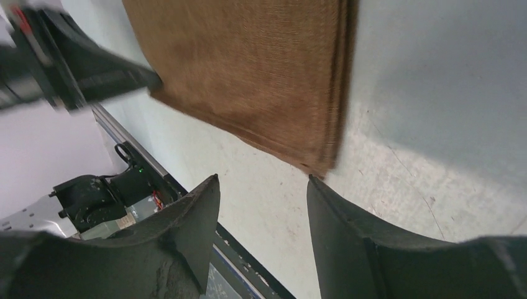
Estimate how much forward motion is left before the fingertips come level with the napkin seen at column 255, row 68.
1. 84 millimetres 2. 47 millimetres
1. 84 millimetres
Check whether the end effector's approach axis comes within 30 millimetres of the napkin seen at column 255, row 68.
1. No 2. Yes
2. Yes
